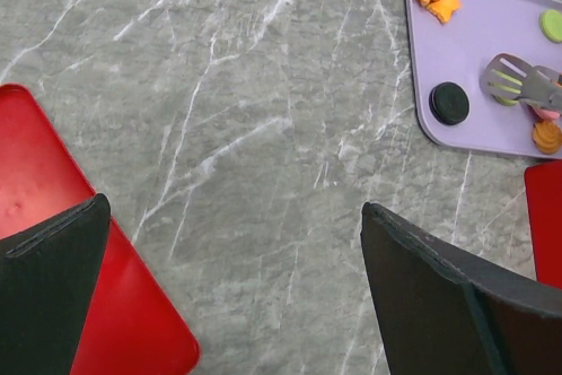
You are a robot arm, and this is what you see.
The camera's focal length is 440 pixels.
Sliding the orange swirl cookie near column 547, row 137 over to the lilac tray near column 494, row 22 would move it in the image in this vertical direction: up.
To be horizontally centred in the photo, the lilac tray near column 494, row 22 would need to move left.
